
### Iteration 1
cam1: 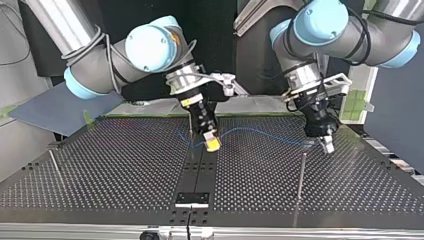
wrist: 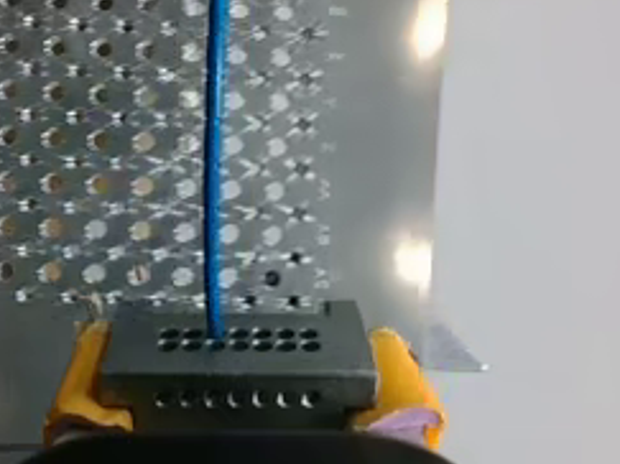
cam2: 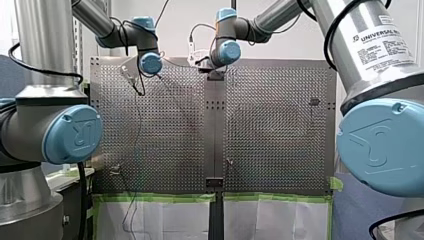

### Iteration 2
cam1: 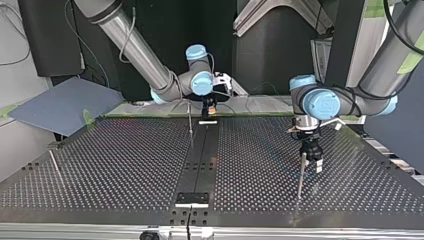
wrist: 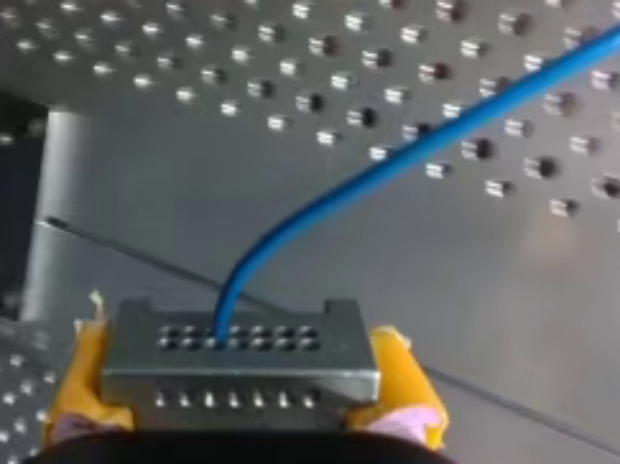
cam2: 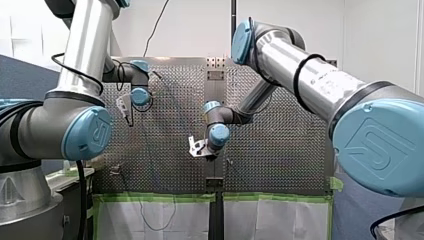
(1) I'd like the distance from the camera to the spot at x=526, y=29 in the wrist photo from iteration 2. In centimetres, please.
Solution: 24.9
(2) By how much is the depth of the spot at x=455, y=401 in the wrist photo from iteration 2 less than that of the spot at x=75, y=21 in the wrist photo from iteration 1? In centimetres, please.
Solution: 5.5
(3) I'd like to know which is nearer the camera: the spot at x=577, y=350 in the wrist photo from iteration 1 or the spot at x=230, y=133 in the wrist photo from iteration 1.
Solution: spot at x=230, y=133 in the wrist photo from iteration 1
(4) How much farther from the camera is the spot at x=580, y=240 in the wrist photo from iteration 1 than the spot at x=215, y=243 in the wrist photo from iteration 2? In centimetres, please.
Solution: 9.3
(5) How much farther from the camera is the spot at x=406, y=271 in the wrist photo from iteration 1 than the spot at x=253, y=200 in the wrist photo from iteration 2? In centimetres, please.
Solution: 6.3
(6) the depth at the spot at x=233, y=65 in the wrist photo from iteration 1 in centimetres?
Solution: 34.0
